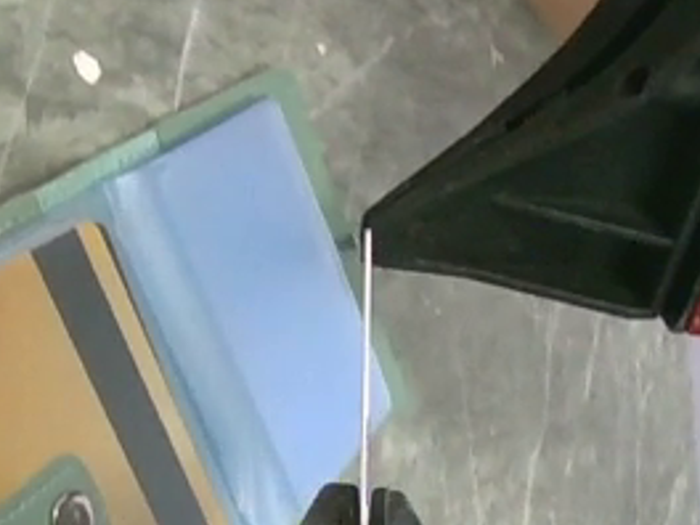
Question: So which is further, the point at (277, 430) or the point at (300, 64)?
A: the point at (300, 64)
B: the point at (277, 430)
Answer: A

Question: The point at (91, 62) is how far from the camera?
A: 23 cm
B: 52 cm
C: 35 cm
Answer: A

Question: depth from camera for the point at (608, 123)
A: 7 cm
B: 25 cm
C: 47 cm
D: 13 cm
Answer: B

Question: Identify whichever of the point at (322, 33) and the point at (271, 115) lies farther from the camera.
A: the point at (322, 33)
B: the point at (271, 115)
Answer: A

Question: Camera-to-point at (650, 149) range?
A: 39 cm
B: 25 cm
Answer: B

